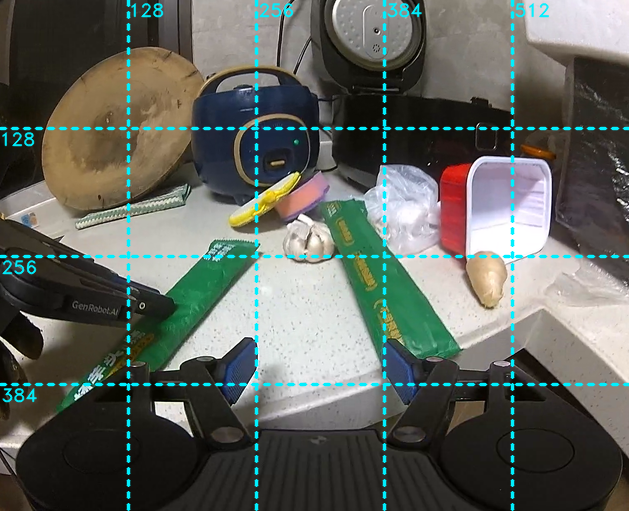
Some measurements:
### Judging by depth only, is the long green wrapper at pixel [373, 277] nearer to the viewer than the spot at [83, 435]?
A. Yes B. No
B. No

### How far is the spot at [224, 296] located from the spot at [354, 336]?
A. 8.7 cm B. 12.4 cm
B. 12.4 cm

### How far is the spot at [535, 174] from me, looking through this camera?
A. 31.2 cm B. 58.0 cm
A. 31.2 cm

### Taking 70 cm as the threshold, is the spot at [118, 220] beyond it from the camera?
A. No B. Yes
A. No

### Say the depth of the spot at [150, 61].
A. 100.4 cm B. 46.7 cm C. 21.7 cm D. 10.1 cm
B. 46.7 cm

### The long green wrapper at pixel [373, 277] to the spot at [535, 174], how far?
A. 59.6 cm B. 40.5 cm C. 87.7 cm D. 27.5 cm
D. 27.5 cm

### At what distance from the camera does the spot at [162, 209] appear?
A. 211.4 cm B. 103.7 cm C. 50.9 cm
C. 50.9 cm

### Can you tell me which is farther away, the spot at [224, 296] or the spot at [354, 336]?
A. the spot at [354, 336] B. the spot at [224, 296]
B. the spot at [224, 296]

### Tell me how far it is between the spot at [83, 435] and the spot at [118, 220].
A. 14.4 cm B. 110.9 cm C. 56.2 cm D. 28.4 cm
C. 56.2 cm

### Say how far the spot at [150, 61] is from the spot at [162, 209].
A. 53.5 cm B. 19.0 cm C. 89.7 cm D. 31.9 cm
D. 31.9 cm

